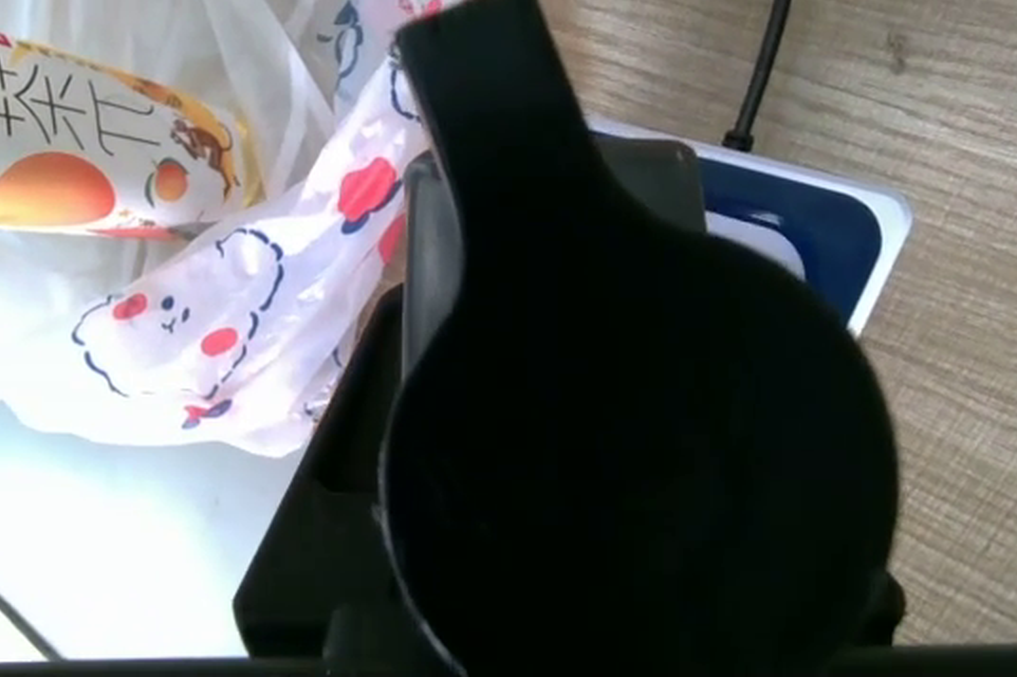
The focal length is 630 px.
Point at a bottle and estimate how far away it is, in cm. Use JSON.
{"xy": [21, 137], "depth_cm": 20.2}
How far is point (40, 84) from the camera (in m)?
0.21
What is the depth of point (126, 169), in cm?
23.4
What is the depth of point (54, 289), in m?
0.33
